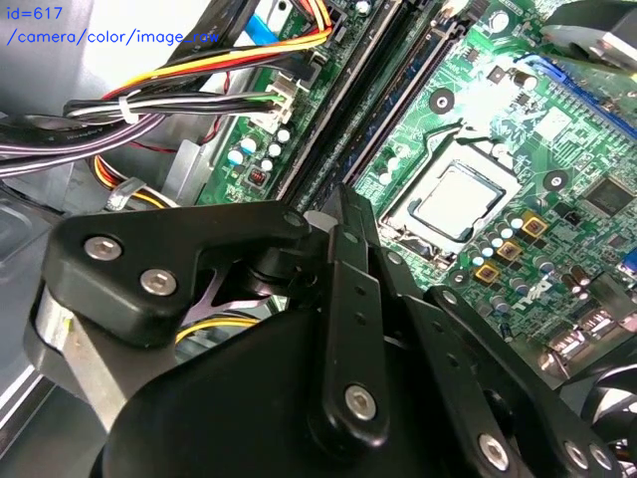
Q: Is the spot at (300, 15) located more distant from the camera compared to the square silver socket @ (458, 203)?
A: nope
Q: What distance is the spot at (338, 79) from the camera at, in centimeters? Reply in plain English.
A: Approximately 18.0 cm.
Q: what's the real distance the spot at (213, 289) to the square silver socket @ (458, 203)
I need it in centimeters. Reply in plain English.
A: About 14.9 cm.
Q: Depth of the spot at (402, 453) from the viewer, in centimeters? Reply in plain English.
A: Looks like 6.8 cm.
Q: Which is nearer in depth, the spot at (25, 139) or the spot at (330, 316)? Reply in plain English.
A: That's the spot at (330, 316).
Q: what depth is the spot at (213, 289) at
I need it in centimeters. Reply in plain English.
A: The depth is 10.3 cm.
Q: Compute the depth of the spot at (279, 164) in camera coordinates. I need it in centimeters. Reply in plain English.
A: About 20.2 cm.
